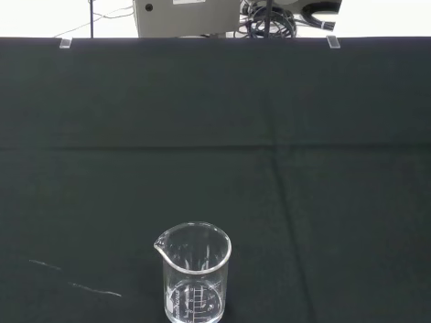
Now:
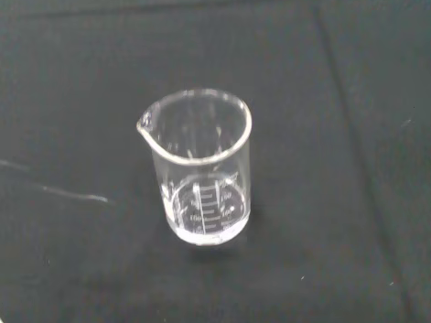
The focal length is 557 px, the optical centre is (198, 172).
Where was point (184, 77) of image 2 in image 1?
[177, 204]
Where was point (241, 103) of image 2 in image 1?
[226, 235]
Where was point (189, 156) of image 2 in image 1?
[187, 267]
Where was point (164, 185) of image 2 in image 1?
[168, 286]
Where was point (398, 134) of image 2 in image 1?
[329, 258]
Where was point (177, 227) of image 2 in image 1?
[173, 317]
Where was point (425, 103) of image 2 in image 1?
[348, 236]
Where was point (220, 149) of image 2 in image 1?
[207, 263]
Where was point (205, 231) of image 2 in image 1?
[194, 320]
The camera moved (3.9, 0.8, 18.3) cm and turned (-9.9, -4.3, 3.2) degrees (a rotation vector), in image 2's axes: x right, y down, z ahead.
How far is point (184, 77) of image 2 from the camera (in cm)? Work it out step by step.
In image 1: (177, 204)
Lens distortion: small
Corrected for the turn = (177, 204) rotated by (9.9, 4.3, -3.2) degrees = (218, 107)
Shift in x = 218 - 184 = 34 px
Pixels from centre = 218 - 198 = 20 px
Depth = (focal length * move right - pixels from centre * move ahead) / shift = (557 * 3.9 - 20 * 18.3) / 34 = (2172.3 - 366) / 34 = 1806.3 / 34 = 53.1 cm
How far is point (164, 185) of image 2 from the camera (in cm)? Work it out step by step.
In image 1: (168, 286)
Lens distortion: small
Corrected for the turn = (168, 286) rotated by (9.9, 4.3, -3.2) degrees = (214, 188)
Shift in x = 214 - 164 = 50 px
Pixels from centre = 214 - 198 = 16 px
Depth = (focal length * move right - pixels from centre * move ahead) / shift = (557 * 3.9 - 16 * 18.3) / 50 = (2172.3 - 292.8) / 50 = 1879.5 / 50 = 37.6 cm
